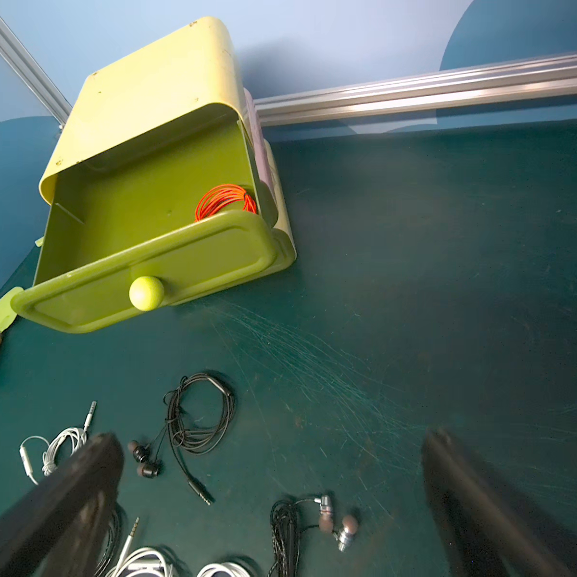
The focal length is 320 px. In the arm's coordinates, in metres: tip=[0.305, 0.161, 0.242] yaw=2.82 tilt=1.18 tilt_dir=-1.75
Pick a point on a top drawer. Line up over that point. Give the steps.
Top drawer: at (226, 253)
Going straight down, the gripper lands at: (357, 527)
Gap right in the picture: about -0.047 m
Gap up in the picture: about 0.137 m
Picture right, in the arm's axes = (cos(yaw), sin(yaw)) = (cos(2.82), sin(2.82)) = (-0.949, 0.316)
Picture up, in the arm's axes = (-sin(yaw), cos(yaw)) = (-0.316, -0.949)
Move = gap right * picture right + gap up * picture up = -0.047 * (-0.949, 0.316) + 0.137 * (-0.316, -0.949) = (0.001, -0.145) m
Goal = tip + move = (0.305, 0.161) + (0.001, -0.145) = (0.306, 0.016) m
Length of the move = sqrt(0.001^2 + (-0.145)^2) = 0.145 m
Lined up to begin with (within 0.02 m)? 0.145 >= 0.02, so no
